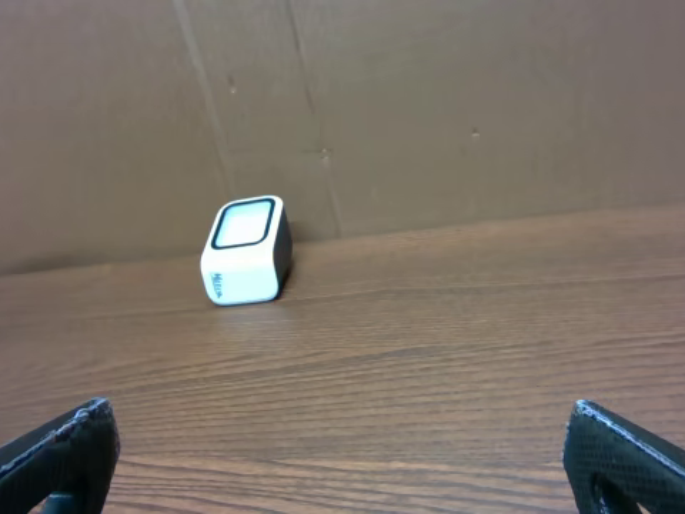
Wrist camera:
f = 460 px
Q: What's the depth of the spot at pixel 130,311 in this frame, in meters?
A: The camera is 0.582 m from the spot at pixel 130,311.
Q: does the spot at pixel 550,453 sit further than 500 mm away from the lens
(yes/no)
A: no
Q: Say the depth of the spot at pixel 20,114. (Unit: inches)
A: Somewhere near 26.5 in.
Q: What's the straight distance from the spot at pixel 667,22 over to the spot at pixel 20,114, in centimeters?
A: Roughly 83.4 cm in a straight line.
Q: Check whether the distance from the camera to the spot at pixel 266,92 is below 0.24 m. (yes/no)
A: no
